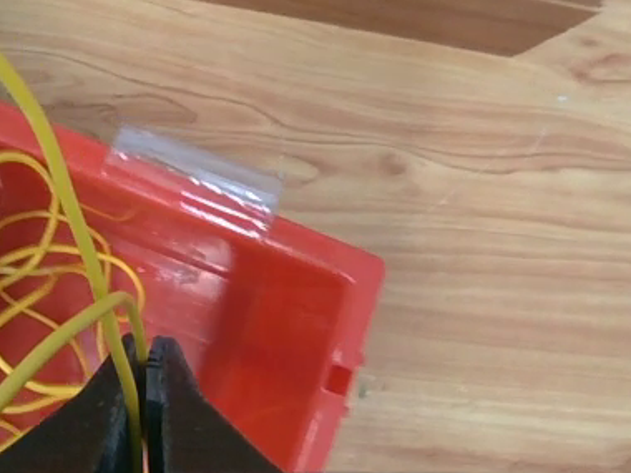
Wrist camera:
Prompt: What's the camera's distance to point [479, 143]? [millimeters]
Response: 306 mm

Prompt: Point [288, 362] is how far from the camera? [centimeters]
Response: 21.1 cm

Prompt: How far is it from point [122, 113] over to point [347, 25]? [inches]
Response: 3.8 in

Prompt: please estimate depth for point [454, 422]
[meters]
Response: 0.290 m

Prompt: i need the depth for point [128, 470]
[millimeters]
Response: 77 mm

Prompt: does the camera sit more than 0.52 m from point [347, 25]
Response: No

